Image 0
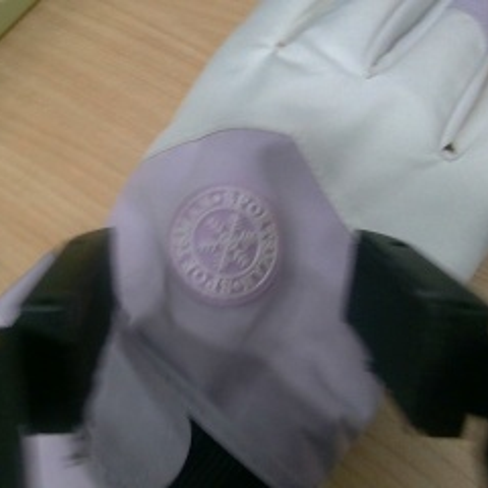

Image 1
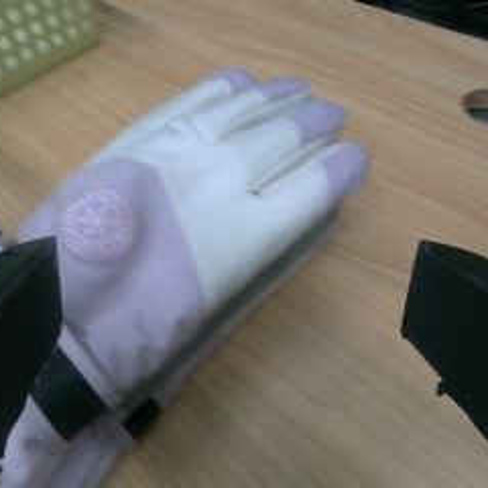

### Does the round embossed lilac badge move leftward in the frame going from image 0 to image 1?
yes

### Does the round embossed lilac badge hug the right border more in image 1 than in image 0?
no

